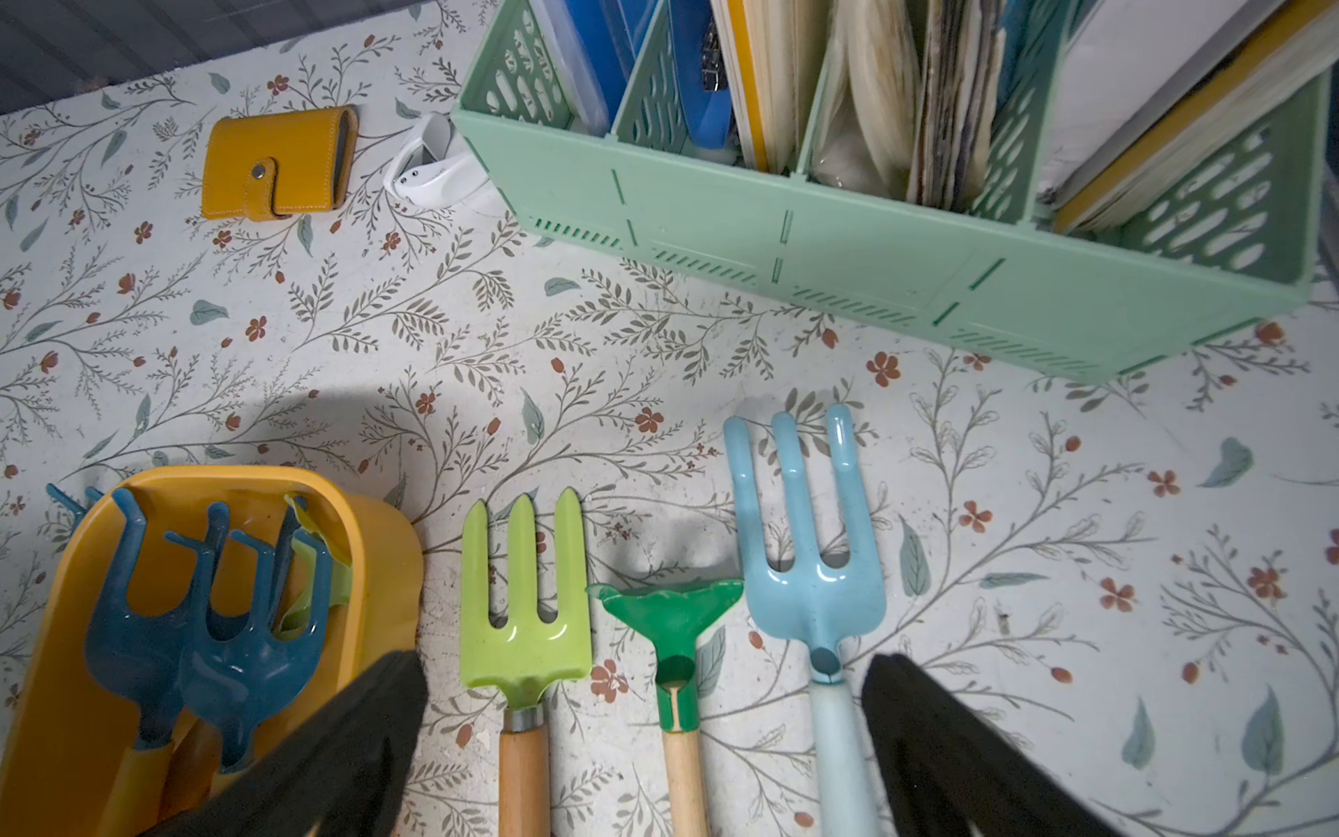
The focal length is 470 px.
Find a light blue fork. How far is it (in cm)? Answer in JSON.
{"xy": [816, 602], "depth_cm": 22.6}
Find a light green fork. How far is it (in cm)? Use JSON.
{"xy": [523, 655], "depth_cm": 24.5}
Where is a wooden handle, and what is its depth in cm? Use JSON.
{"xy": [681, 742], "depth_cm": 21.3}
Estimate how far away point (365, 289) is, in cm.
32.0
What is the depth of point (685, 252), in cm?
26.1
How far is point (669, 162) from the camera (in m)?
0.199
